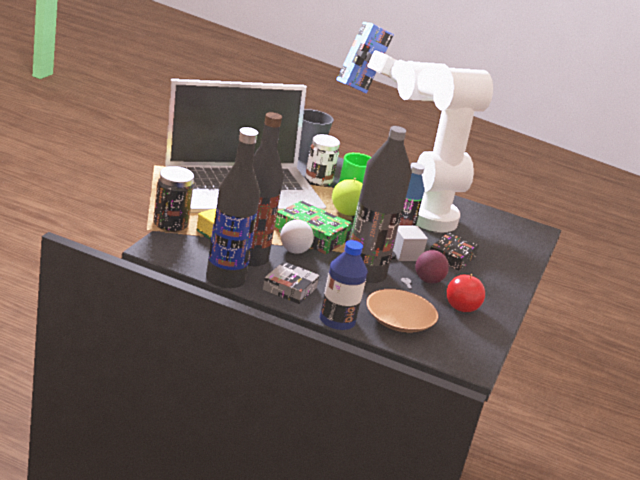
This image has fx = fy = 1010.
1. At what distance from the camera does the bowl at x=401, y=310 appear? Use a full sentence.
The range from the camera to the bowl at x=401, y=310 is 6.3 feet.
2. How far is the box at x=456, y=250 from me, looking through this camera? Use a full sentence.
From the viewpoint of this photo, the box at x=456, y=250 is 7.0 feet away.
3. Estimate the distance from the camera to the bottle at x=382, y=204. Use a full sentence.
In camera coordinates, the bottle at x=382, y=204 has a depth of 6.3 feet.
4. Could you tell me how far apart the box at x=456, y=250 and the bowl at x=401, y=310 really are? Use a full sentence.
The distance separating the box at x=456, y=250 and the bowl at x=401, y=310 is roughly 0.9 feet.
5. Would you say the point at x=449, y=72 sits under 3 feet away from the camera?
no
